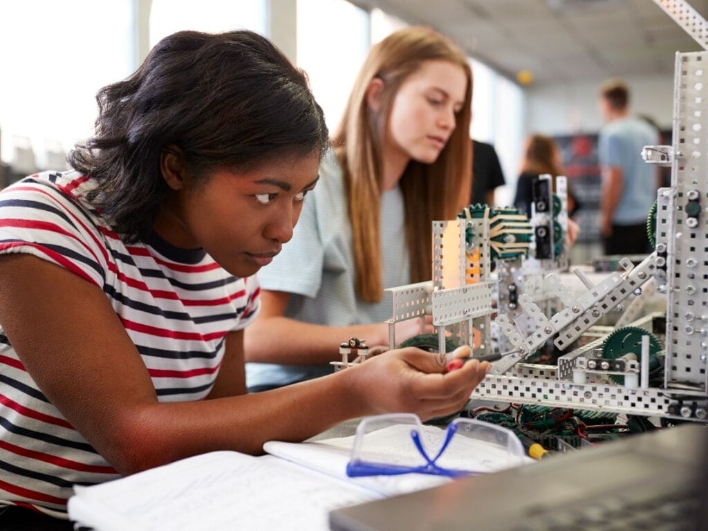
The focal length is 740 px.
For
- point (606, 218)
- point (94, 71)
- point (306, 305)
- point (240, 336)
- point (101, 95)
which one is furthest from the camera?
point (606, 218)

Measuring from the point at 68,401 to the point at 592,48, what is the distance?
819 cm

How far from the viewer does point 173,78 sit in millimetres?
933

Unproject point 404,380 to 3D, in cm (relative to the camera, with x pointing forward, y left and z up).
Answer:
(74, -5, -12)

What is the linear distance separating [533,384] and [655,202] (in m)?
0.29

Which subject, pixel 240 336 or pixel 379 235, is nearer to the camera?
pixel 240 336

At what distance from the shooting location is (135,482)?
0.66m

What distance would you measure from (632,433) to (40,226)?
2.52 feet

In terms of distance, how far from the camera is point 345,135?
1838mm

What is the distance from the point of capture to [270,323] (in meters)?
1.60

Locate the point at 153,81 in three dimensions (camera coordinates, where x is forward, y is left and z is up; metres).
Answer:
(0.95, 0.26, 0.23)

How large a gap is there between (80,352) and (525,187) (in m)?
2.98

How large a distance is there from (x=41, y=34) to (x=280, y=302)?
6.93ft

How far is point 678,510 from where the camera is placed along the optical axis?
47 centimetres

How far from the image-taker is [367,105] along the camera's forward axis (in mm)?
1824

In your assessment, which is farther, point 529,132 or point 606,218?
point 529,132

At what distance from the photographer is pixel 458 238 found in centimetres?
114

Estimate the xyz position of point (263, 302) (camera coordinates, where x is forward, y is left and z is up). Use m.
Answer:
(1.64, 0.20, -0.08)

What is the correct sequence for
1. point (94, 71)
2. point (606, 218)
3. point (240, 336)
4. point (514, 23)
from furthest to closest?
point (514, 23), point (606, 218), point (94, 71), point (240, 336)

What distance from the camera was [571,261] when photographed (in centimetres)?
226

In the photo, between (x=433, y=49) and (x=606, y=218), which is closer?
(x=433, y=49)

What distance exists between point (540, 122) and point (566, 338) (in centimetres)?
964

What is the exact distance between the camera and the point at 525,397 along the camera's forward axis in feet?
3.21
